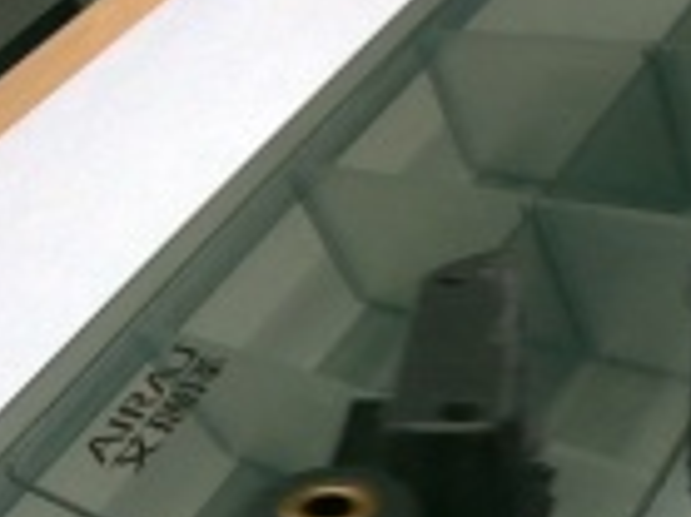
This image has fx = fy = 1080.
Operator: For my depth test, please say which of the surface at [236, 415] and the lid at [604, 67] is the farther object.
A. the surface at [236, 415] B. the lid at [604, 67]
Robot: B
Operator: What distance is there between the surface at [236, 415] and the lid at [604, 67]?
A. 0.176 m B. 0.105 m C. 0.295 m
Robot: B
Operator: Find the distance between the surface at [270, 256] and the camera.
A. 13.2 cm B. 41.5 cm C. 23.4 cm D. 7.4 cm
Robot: C
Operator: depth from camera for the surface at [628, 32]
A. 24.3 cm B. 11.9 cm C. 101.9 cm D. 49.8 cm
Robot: A
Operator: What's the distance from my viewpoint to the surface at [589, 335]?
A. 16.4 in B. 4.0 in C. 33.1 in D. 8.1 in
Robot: D
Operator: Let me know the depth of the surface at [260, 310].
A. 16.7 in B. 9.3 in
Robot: B
